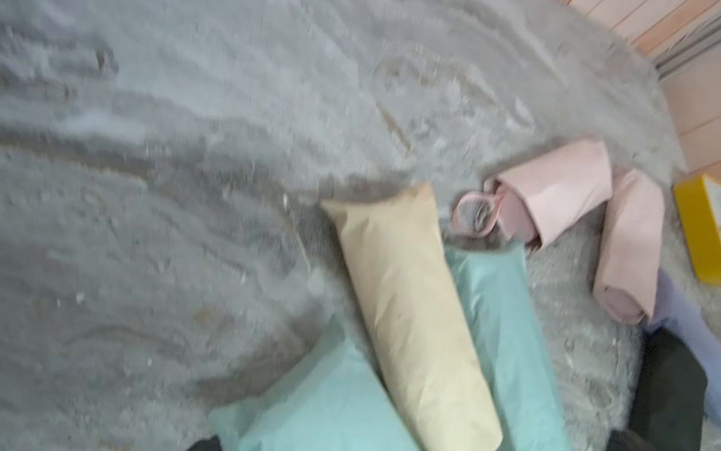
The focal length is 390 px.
the point at (303, 232) observed depth (inches):
10.2
depth reading for the point at (492, 102) (inches):
15.4
point-to-point distance the point at (417, 310)–the point at (303, 232) (inches):
3.4
the point at (328, 111) distance to camera (inches):
11.7
